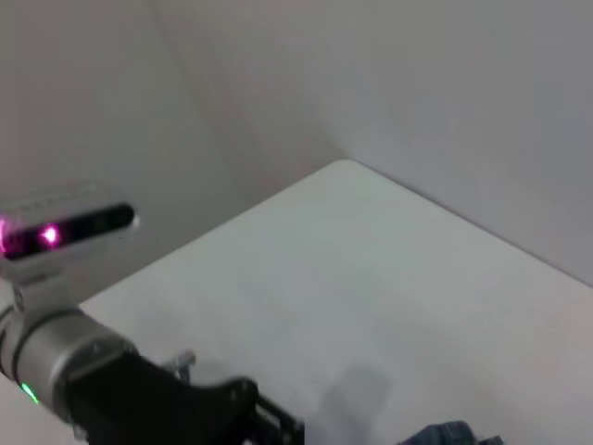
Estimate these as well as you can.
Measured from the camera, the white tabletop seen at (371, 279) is 62.1 centimeters away.
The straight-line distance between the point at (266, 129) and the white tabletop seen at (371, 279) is 58.0 centimeters.
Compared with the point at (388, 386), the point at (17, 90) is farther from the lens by 75.6 centimeters.
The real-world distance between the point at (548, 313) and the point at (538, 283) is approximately 4.1 centimeters.
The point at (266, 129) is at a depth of 112.2 centimeters.
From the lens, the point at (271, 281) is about 67.9 centimeters away.
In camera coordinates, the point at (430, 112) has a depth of 59.8 centimeters.
